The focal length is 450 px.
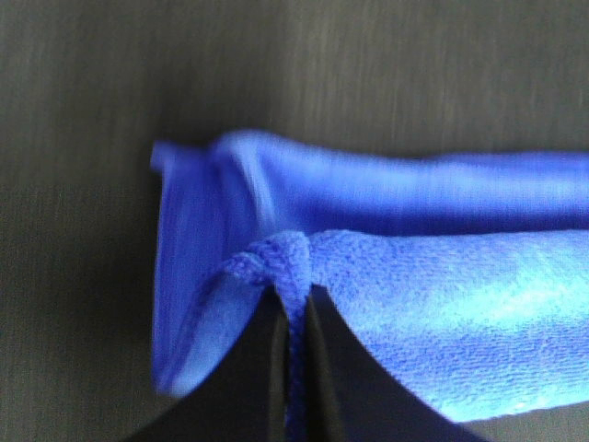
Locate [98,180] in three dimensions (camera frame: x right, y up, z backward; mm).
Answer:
(-67, 7, -157)

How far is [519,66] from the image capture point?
0.695ft

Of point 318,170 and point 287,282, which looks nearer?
point 287,282

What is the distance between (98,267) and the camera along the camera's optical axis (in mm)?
159

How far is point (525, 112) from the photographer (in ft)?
0.704

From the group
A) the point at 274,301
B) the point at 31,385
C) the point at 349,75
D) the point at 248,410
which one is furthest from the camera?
the point at 349,75

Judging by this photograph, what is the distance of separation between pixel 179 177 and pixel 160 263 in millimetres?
31

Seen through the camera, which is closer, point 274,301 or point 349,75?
point 274,301

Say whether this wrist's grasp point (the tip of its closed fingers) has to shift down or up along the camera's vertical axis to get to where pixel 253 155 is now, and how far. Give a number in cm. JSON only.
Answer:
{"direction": "up", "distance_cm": 4.8}

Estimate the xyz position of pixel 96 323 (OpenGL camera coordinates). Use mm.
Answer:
(-69, -43, -160)

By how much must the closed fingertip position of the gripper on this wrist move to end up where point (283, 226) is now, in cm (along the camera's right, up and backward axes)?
(-0.3, 2.2, -4.5)

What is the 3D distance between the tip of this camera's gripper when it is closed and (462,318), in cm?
6.4

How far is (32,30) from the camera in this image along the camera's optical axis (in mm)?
148

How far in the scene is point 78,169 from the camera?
155 mm

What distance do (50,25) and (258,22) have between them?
70 mm

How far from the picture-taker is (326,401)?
0.228ft

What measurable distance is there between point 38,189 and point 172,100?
53 millimetres

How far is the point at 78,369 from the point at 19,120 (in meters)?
0.087

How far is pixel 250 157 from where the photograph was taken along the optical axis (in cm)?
16.3

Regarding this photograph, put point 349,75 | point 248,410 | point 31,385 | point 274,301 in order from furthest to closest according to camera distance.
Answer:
point 349,75 → point 31,385 → point 274,301 → point 248,410

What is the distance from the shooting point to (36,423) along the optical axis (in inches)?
6.13

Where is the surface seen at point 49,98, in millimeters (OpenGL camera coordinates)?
(-80, 34, -151)

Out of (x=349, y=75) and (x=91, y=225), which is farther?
(x=349, y=75)

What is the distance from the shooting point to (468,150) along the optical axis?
0.206 m

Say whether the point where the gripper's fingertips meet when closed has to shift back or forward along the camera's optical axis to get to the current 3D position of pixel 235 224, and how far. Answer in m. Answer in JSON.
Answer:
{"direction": "forward", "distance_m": 0.041}

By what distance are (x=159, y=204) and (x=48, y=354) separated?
6.2 cm
